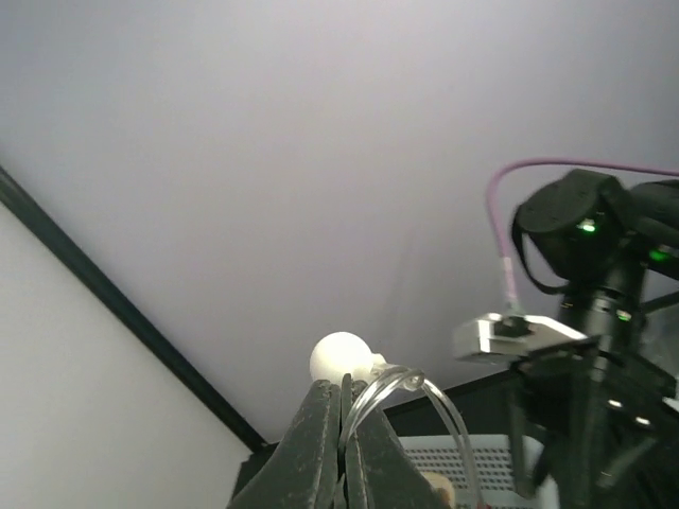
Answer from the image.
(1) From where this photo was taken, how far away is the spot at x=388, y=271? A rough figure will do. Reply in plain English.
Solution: That's 747 millimetres.
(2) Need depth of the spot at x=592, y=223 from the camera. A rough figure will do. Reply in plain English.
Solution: Roughly 295 millimetres.
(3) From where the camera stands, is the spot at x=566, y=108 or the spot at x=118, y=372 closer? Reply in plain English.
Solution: It looks like the spot at x=566, y=108 is nearer.
